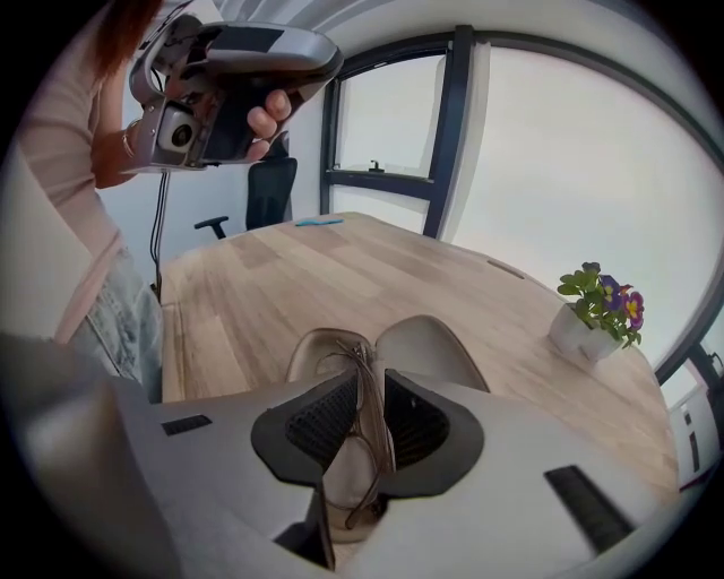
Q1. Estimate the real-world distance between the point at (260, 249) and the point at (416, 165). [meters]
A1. 0.864 m

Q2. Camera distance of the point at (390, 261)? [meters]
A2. It's roughly 0.374 m from the lens.

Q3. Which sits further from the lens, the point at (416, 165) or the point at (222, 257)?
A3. Farther: the point at (416, 165)

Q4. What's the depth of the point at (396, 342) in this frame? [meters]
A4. Its depth is about 0.157 m.

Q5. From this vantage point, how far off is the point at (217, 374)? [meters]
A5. That's 0.134 m.

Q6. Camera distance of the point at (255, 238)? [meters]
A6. Around 0.431 m.

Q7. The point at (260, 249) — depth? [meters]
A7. Its depth is about 0.373 m.

